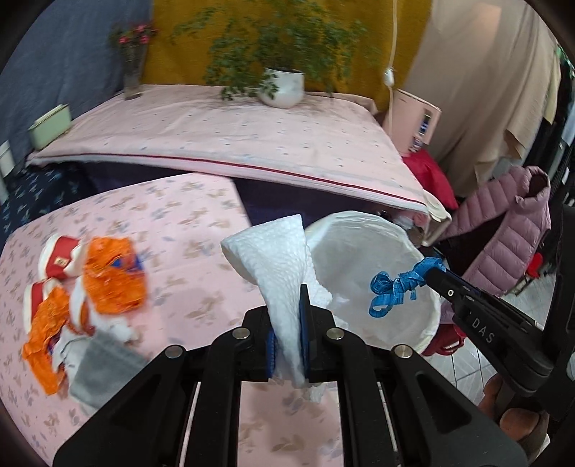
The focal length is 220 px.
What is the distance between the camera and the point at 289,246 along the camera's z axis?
12.1cm

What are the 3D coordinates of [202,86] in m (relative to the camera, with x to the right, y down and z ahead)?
(-0.416, -0.714, 0.843)

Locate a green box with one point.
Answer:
(49,126)

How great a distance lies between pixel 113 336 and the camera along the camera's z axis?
16.3 centimetres

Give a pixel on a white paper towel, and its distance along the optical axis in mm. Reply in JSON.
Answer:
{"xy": [277, 252], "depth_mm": 118}

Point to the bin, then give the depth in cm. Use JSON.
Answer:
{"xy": [345, 252], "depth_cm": 41.2}

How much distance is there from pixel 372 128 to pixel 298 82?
0.306 meters

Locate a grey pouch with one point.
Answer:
(104,370)

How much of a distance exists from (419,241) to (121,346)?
862mm

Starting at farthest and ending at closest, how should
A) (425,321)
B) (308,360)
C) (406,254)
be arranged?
(406,254) → (425,321) → (308,360)

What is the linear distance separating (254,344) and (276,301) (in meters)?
0.028

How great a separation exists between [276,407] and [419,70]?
1108mm

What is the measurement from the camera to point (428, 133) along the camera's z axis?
2.047 feet

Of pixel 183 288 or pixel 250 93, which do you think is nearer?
pixel 183 288

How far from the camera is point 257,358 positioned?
69 mm

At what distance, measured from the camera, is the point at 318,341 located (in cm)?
7.6

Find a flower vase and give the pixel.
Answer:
(131,68)

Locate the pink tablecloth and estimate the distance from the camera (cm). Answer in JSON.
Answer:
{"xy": [187, 230], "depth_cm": 31.5}

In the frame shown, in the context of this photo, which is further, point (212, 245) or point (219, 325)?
point (212, 245)

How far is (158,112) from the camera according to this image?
56.6cm

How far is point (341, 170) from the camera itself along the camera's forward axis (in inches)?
17.08

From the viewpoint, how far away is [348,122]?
700 millimetres

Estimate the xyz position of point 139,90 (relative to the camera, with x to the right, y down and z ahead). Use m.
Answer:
(-0.726, -0.697, 0.727)
